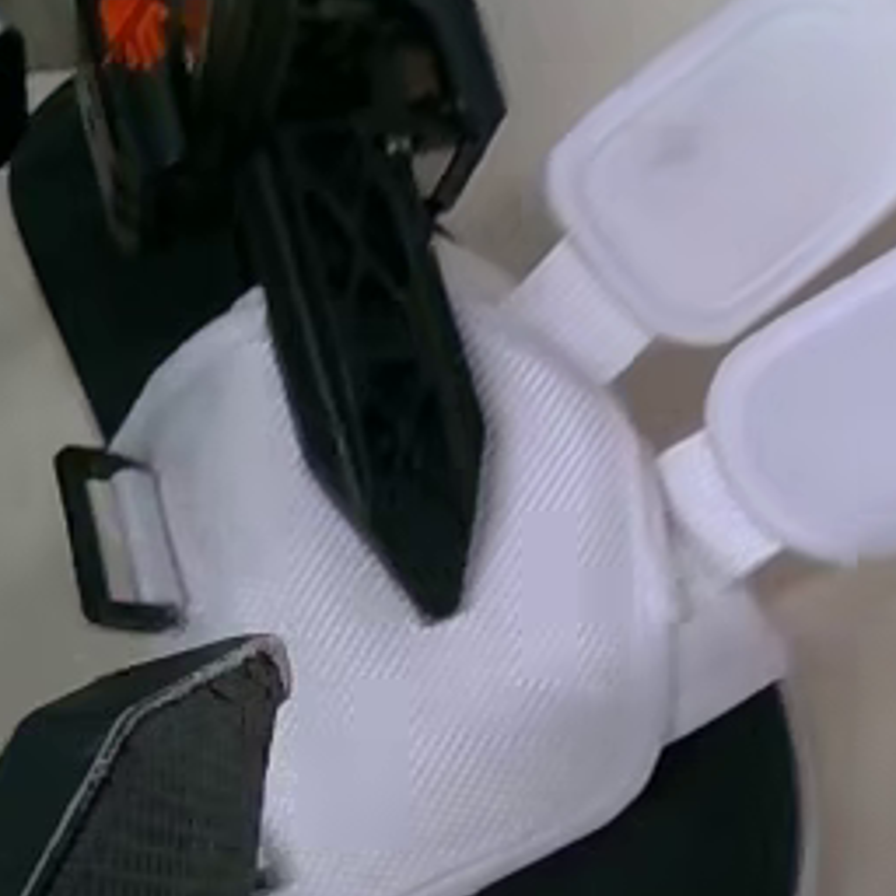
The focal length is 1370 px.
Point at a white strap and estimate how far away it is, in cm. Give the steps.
Position in the image: (568, 306)
Endpoints: (537, 273), (631, 357)
Size in the image = sqrt((631 - 537)^2 + (357 - 273)^2) = 126 px
True size ≈ 2.2 cm
Distance from the camera = focal length * true size / size in the image = 1370 * 2.2 / 126 = 23.9 cm
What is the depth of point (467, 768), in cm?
20.6
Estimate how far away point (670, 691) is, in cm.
21.7
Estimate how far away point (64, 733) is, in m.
0.08
